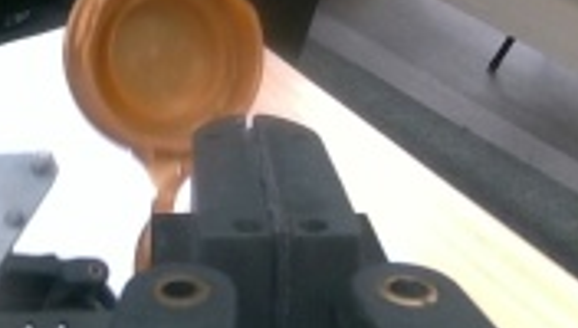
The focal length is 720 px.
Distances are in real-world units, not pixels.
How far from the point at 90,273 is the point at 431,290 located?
16.9cm

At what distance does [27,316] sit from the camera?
0.198 m

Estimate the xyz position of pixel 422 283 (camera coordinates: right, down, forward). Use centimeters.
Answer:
(1.3, 1.2, 7.5)

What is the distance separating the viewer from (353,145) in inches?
21.95

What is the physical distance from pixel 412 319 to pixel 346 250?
0.63 inches

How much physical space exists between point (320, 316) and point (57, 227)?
36.3cm

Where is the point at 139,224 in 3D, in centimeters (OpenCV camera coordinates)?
(-9.3, 3.7, 43.3)

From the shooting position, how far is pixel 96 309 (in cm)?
22.2

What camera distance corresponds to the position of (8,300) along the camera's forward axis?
0.647ft

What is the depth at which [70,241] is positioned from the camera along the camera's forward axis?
41.2 centimetres

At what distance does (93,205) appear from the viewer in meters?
0.438

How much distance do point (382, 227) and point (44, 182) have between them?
36.0 centimetres

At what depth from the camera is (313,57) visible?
75.82 inches

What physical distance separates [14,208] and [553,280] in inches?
16.35

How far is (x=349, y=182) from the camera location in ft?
1.735

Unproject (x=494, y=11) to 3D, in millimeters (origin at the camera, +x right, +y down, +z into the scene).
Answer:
(434, -331, 1602)

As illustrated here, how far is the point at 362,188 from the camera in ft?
1.720

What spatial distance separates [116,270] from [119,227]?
0.033 metres
